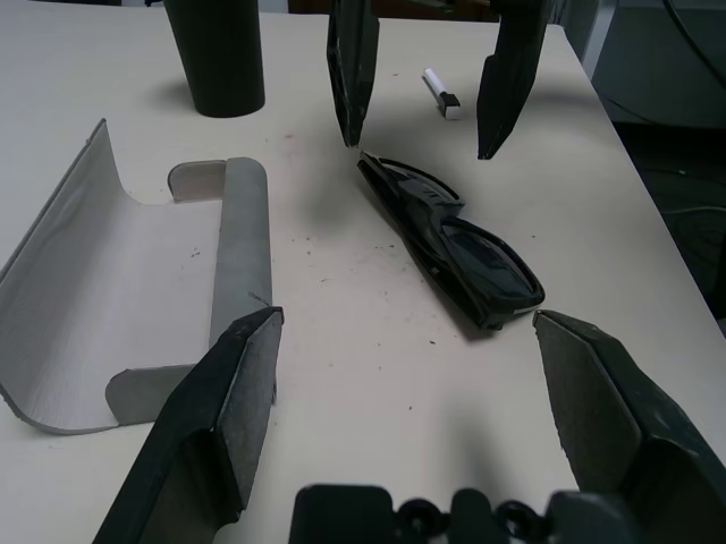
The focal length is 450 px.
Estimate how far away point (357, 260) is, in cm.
22.6
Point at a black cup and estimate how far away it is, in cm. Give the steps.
Position in the image: (216, 31)
Edge pixels: (181, 60), (260, 54)
Size in pixels = √((260 − 181)² + (60 − 54)²) = 79 px
Real size ≈ 6.0 cm
Depth = focal length × real size ÷ size in pixels = 450 × 6.0 ÷ 79 = 34.2 cm
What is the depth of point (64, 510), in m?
0.135
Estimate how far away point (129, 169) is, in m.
0.296
